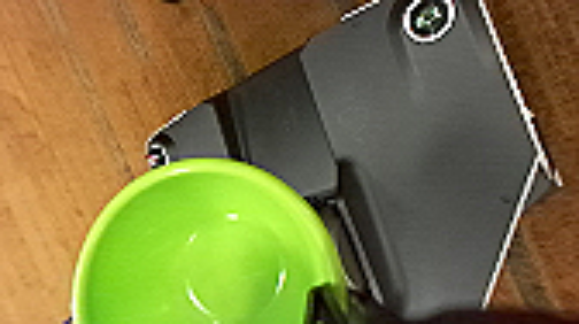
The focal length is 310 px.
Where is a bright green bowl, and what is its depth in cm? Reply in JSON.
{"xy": [208, 246], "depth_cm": 16.1}
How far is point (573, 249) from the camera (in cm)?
58.0
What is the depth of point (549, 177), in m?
0.346
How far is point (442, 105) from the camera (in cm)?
38.0
